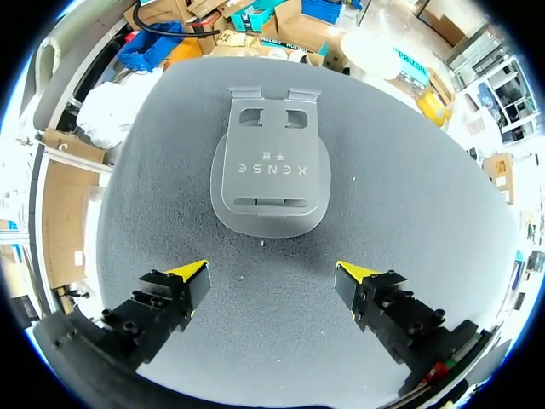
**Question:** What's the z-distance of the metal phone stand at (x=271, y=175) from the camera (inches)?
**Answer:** 4.1

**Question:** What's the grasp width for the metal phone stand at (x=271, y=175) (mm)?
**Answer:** 84

